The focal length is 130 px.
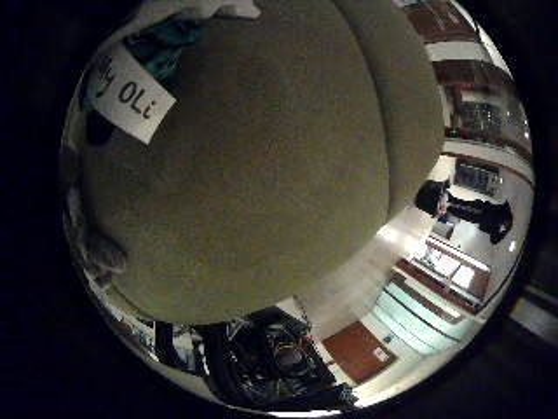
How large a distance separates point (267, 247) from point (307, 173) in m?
0.08

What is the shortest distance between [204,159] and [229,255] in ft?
0.28

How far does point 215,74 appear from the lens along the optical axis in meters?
0.07

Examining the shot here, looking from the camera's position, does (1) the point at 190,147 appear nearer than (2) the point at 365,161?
Yes

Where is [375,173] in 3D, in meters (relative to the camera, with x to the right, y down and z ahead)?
(0.103, -0.007, 0.152)

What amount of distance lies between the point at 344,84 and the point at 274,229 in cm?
15.5

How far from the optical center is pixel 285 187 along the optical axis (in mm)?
107

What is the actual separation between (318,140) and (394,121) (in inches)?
5.58

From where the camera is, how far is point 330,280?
974 mm

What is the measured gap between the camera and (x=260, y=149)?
9.2cm

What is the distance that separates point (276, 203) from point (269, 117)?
67 millimetres

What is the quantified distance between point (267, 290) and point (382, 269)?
91.76 inches

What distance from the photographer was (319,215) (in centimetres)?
12.8

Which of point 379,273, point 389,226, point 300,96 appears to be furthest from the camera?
point 379,273

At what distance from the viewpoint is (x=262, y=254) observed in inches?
4.43

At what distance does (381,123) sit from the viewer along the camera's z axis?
0.454 ft

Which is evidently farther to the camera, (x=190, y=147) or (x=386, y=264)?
(x=386, y=264)

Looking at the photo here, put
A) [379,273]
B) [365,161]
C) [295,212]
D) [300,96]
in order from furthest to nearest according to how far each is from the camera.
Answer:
[379,273] → [365,161] → [295,212] → [300,96]

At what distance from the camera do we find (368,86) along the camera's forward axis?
4.73 inches

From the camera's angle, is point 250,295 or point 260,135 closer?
point 260,135

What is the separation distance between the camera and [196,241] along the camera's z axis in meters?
0.09

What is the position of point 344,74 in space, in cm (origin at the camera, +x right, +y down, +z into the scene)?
(5.0, -10.7, 10.5)

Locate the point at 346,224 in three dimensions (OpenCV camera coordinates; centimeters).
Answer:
(6.2, 5.5, 14.8)
